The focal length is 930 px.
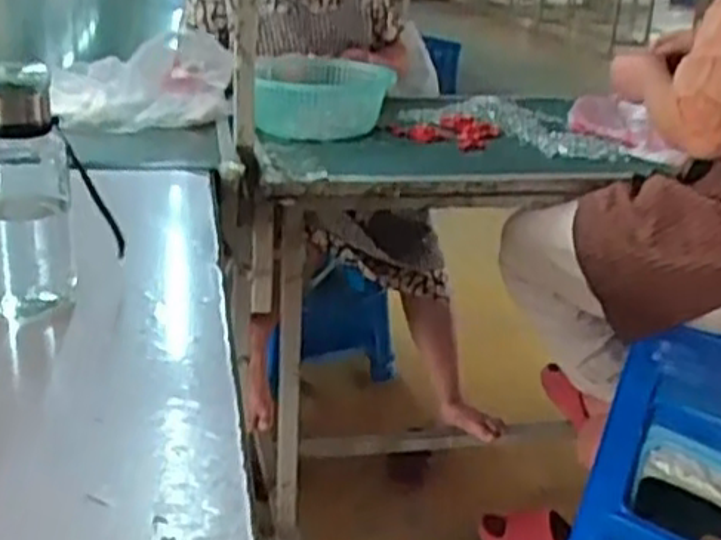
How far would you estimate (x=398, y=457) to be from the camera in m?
1.973

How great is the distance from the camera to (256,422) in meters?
2.002

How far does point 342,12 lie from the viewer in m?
2.089

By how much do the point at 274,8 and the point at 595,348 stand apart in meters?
1.026

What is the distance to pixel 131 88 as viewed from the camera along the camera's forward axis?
1.573 metres

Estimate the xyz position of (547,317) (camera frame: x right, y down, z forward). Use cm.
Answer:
(31.3, 8.0, 157.5)

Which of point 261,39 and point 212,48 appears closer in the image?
point 212,48

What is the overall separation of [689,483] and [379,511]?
0.786 meters

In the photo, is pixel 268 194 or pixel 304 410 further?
pixel 304 410

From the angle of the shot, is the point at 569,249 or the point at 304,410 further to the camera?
the point at 304,410

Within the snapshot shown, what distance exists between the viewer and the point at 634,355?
4.745 feet

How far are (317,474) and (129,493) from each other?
1375mm

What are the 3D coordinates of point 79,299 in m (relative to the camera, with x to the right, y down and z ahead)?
(-0.281, 0.030, 0.919)

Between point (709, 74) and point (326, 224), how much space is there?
0.786 meters

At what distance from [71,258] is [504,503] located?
4.622 feet

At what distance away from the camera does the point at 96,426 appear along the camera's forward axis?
2.291 ft

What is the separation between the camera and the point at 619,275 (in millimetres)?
1354

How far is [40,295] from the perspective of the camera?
859 millimetres

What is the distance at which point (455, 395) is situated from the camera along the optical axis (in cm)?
224.1

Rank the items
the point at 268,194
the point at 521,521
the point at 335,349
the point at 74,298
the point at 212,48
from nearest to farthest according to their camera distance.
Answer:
the point at 74,298, the point at 268,194, the point at 212,48, the point at 521,521, the point at 335,349

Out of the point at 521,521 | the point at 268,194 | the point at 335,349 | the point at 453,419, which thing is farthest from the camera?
the point at 335,349

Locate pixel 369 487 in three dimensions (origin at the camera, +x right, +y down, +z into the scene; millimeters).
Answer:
(19, 464, 1982)

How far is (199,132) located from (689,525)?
1.134 meters
